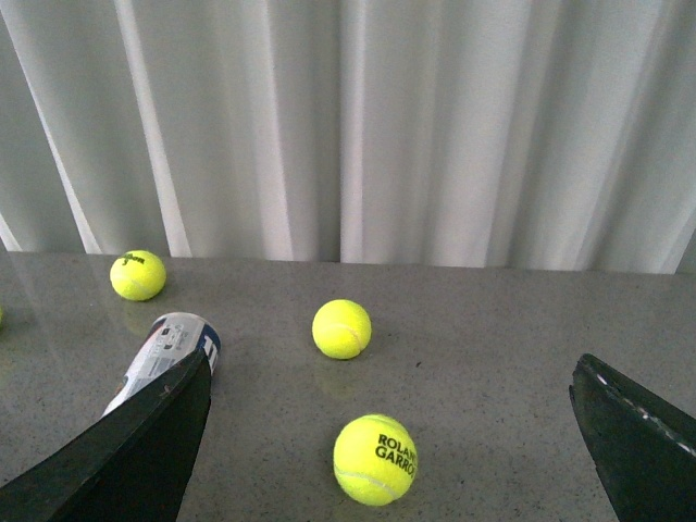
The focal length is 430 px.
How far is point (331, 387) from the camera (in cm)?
46.4
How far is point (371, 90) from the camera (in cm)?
55.4
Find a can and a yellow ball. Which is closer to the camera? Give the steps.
Can: at (177, 334), depth ≈ 42.1 cm
Yellow ball: at (375, 457), depth ≈ 31.8 cm
Depths: 31.8 < 42.1
Answer: yellow ball
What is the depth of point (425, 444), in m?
0.403
